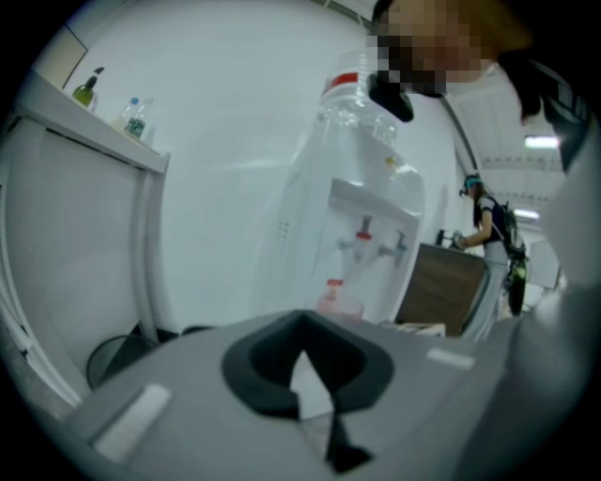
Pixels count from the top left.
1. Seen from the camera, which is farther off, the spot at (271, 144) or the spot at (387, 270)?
spot at (271, 144)
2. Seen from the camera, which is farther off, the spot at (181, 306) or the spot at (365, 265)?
spot at (181, 306)
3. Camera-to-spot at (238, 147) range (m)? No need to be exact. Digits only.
0.41
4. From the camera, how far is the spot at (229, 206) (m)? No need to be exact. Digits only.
0.44
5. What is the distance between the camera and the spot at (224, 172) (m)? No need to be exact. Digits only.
0.42
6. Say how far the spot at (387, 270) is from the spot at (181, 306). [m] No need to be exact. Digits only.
0.69
